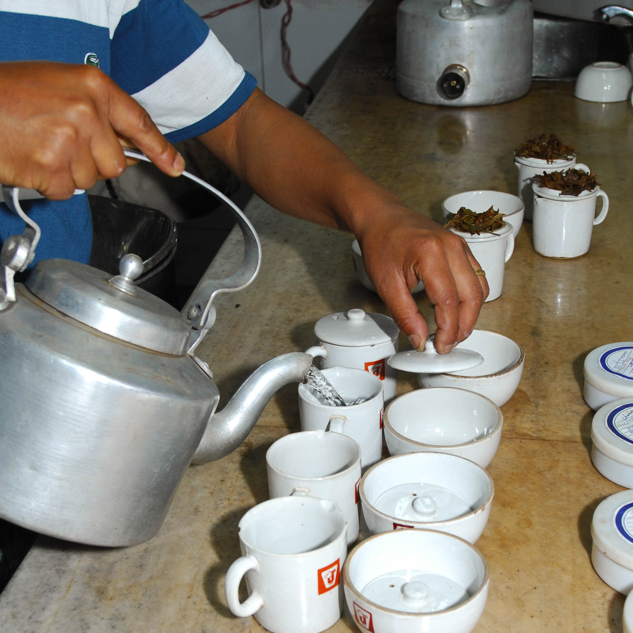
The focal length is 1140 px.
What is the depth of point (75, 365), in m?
0.713
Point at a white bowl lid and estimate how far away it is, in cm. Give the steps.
Location: (435, 360)
Endpoints: (387, 361), (483, 359)
Span in pixels = sqrt((483 - 387)^2 + (361 - 359)^2) = 96 px
Actual span ≈ 8.0 cm
Distance from the camera = focal length * actual span / span in pixels = 1140 * 8.0 / 96 = 95.0 cm
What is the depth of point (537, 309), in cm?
121.4
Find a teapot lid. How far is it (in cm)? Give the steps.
Location: (111, 302)
Endpoints: (35, 269), (188, 337)
Span in pixels = sqrt((188 - 35)^2 + (337 - 269)^2) = 167 px
Actual span ≈ 11.1 cm
Distance from the camera = focal length * actual span / span in pixels = 1140 * 11.1 / 167 = 75.8 cm
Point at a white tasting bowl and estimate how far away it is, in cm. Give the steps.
Location: (432, 475)
Endpoints: (360, 487), (493, 495)
Span in pixels = sqrt((493 - 360)^2 + (495 - 487)^2) = 133 px
Actual span ≈ 10.0 cm
Distance from the camera = focal length * actual span / span in pixels = 1140 * 10.0 / 133 = 85.7 cm
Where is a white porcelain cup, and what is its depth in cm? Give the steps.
Location: (318, 471)
Endpoints: (273, 444), (357, 493)
Span in pixels = sqrt((357 - 273)^2 + (493 - 444)^2) = 97 px
Actual span ≈ 7.4 cm
Distance from the camera = focal length * actual span / span in pixels = 1140 * 7.4 / 97 = 87.0 cm
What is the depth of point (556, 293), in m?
1.246
